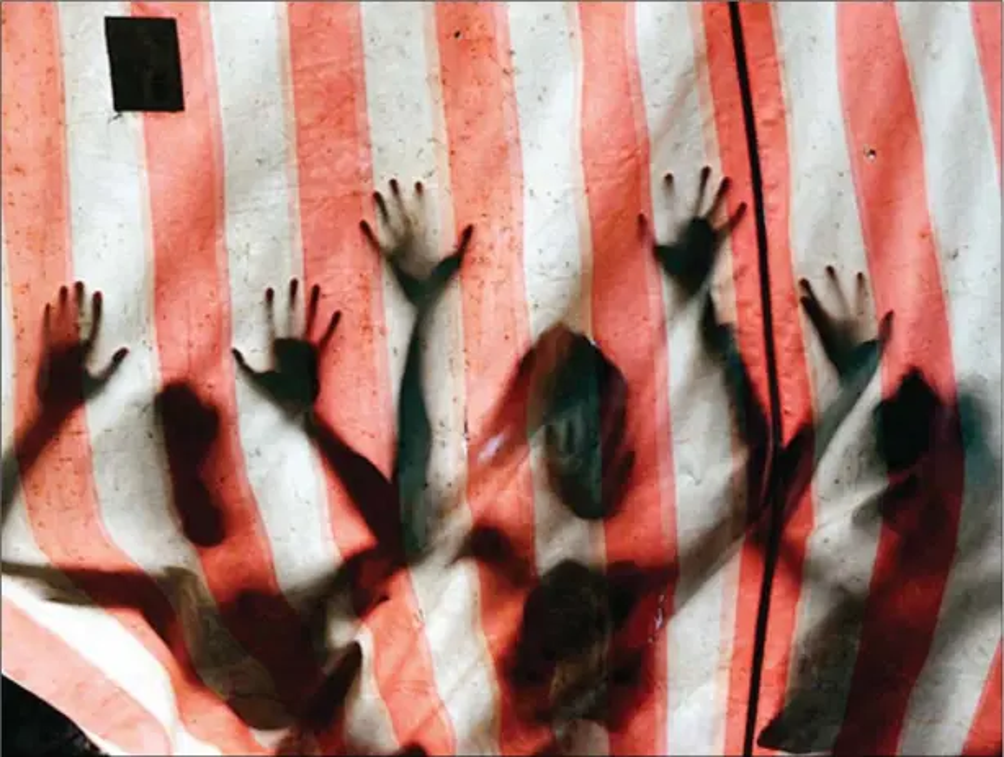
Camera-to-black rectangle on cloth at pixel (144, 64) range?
1.89 metres
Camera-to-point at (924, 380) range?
1.96 metres
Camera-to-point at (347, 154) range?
1.93 metres
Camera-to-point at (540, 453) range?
1.97 metres
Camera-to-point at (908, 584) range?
2.03 metres
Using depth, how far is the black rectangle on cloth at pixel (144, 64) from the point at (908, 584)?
1.17 metres
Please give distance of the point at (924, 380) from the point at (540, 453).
0.49 metres
